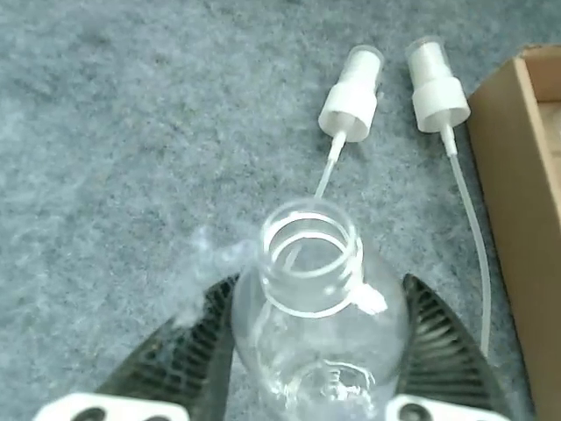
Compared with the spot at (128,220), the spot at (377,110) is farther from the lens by 3 centimetres.
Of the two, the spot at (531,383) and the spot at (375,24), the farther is the spot at (375,24).
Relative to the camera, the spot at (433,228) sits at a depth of 18 centimetres.
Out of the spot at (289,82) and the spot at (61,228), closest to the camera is the spot at (61,228).
